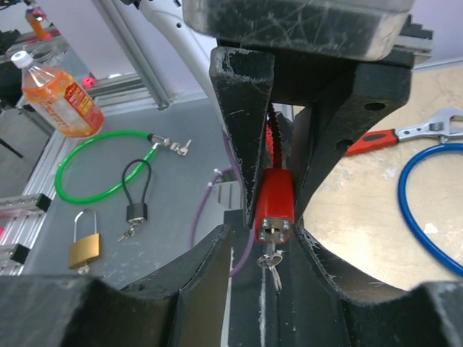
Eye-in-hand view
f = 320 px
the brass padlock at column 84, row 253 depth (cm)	53
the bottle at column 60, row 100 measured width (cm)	10
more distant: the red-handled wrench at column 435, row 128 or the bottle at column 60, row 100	bottle
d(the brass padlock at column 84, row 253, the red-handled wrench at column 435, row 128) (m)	0.63
